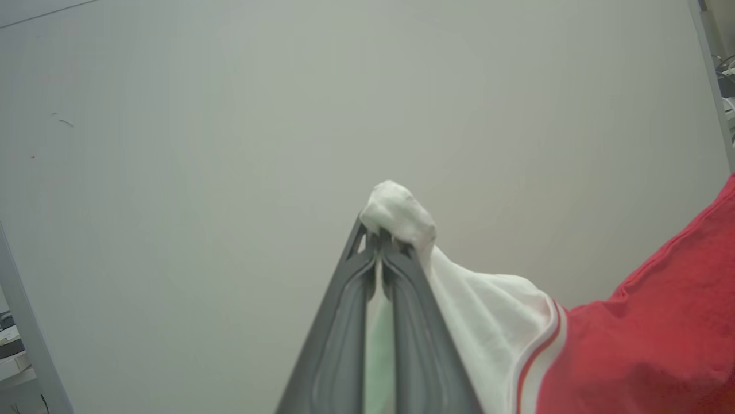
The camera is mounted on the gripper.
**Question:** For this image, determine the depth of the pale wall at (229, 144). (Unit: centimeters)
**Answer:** Close to 46.3cm.

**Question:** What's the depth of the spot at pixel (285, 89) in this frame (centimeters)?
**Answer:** Close to 47.0cm.

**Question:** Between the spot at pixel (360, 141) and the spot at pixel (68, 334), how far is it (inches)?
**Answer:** Somewhere around 24.0in.

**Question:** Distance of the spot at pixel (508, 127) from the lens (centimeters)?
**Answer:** Roughly 48.4cm.

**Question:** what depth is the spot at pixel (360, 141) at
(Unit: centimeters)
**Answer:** 47.6cm from the camera.

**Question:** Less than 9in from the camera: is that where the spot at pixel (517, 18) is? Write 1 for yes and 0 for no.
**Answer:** 0

